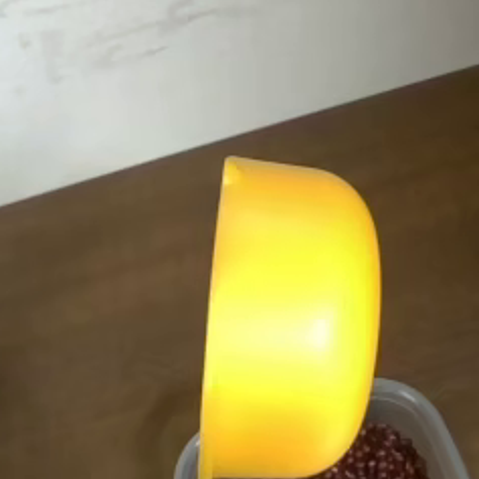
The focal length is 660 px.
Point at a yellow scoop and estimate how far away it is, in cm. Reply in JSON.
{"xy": [294, 265], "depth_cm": 10.0}
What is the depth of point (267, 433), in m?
0.10
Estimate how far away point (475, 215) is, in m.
0.52
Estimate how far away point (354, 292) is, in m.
0.10
